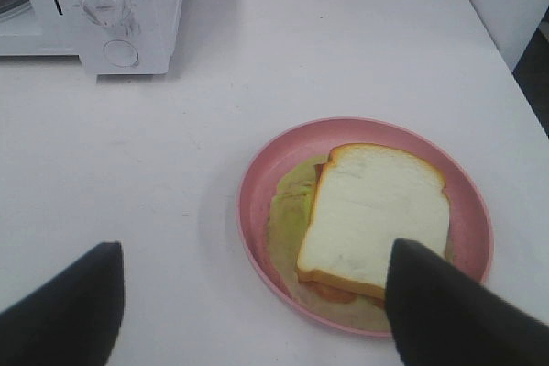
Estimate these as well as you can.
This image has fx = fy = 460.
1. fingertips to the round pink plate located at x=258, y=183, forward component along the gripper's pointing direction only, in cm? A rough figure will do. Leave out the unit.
28
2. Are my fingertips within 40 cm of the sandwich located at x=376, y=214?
Yes
